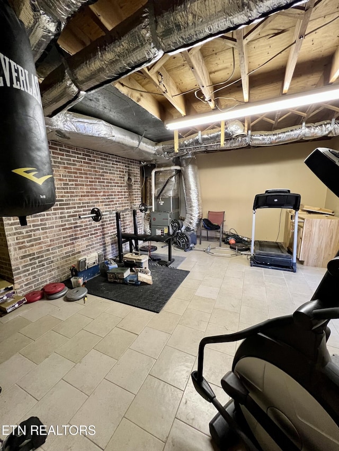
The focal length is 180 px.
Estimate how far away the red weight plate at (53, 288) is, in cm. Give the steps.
Edges: (43, 291), (64, 284)
True size: about 33.3 cm
Apparent size = sqrt((64 - 43)^2 + (291 - 284)^2) = 22 px
Distance = focal length * true size / apparent size = 180 * 33.3 / 22 = 272.5 cm
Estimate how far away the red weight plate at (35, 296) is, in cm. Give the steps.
Edges: (25, 299), (43, 293)
True size: about 26.3 cm
Apparent size = sqrt((43 - 25)^2 + (299 - 293)^2) = 19 px
Distance = focal length * true size / apparent size = 180 * 26.3 / 19 = 249.2 cm
